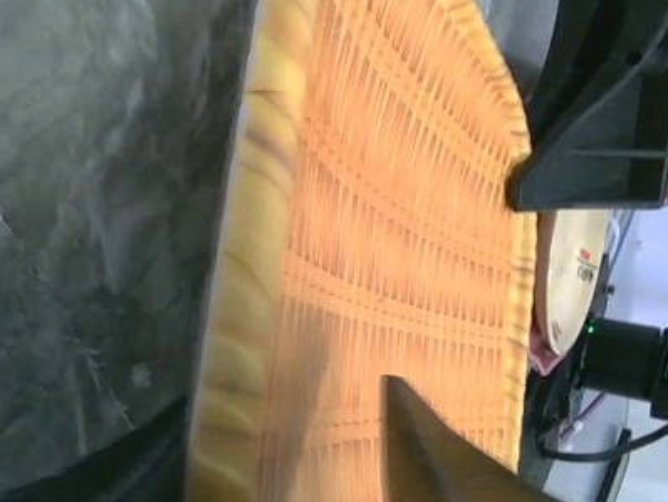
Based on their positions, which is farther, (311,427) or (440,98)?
(440,98)

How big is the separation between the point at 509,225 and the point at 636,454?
0.90 m

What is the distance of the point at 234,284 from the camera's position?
3.94 inches

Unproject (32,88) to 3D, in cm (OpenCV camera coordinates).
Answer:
(-5.8, -3.1, 12.9)

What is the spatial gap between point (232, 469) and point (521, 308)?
208 mm

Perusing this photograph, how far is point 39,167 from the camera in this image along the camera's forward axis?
132mm

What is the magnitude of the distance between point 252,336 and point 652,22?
9.85 inches

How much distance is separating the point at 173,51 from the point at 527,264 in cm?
18.0

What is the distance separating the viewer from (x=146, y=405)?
0.534 ft

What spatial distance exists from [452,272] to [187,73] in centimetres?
11.7

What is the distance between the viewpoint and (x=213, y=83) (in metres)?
0.17

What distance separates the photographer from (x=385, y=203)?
19.0 centimetres

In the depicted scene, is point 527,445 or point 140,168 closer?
point 140,168

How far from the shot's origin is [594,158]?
28.0 cm

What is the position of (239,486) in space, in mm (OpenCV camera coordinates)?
(-14, 34, 93)

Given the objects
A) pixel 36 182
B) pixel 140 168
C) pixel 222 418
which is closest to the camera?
pixel 222 418

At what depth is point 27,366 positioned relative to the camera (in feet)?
0.44

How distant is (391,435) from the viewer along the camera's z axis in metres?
0.11

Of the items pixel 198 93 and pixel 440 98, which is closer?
pixel 198 93

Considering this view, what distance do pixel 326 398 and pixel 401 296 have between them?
5.6 centimetres

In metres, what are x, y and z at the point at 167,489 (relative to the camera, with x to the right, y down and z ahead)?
(-0.023, 0.032, 0.086)

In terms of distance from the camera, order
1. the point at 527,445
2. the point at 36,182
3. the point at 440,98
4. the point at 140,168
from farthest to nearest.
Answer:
1. the point at 527,445
2. the point at 440,98
3. the point at 140,168
4. the point at 36,182

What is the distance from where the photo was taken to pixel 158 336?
0.16 meters
